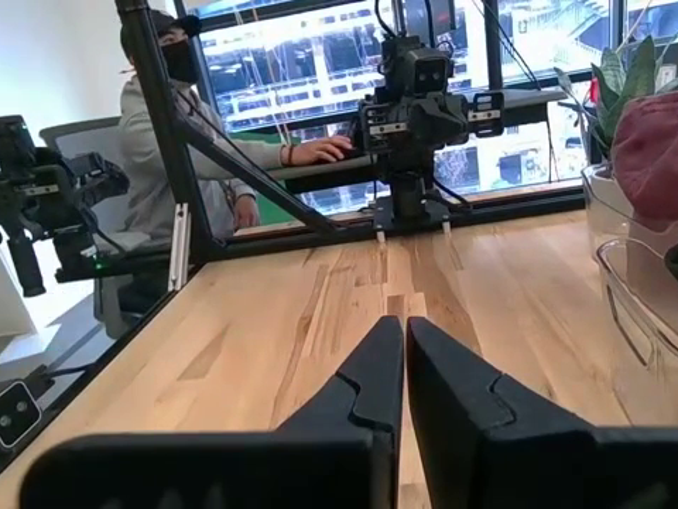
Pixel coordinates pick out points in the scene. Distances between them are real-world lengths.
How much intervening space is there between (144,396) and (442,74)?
0.49 metres

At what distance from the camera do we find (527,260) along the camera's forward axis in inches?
21.97

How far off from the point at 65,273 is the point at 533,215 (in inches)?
32.96

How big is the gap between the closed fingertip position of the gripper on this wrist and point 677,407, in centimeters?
30.9

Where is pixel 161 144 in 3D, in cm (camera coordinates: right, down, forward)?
(-28.1, -17.4, 74.3)

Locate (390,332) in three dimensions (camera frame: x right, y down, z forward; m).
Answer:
(0.011, 0.016, 0.094)

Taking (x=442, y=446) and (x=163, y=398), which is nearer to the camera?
(x=442, y=446)

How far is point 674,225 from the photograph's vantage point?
1.369ft

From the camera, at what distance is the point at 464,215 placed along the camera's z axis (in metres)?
0.72

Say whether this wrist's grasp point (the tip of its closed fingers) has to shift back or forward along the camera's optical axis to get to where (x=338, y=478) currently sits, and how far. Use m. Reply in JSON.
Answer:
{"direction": "back", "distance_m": 0.073}

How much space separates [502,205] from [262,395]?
503 millimetres

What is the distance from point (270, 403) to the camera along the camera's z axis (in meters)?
0.40

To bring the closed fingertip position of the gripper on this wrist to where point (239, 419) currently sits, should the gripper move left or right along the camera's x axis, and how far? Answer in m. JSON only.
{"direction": "left", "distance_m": 0.099}

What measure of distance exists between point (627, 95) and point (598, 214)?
0.497 ft

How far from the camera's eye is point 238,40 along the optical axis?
2.92m

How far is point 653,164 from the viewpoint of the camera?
0.43m

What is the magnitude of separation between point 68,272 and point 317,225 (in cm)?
48.5

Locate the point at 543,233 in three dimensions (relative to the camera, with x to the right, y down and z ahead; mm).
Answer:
(287, -29, 628)

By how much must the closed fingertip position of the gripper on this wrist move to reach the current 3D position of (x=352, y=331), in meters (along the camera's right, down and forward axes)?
(-0.002, 0.063, 0.376)

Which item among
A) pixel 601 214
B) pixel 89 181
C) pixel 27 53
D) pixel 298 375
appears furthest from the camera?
pixel 27 53

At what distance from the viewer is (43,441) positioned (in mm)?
410

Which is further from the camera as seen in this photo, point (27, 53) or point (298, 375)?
point (27, 53)

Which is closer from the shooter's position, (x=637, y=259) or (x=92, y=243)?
(x=637, y=259)

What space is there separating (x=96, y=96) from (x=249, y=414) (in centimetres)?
320.4

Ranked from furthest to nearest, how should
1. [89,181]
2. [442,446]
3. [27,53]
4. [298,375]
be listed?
[27,53]
[89,181]
[298,375]
[442,446]

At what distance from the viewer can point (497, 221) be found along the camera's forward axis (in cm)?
71.3

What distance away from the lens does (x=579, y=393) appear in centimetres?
33.9
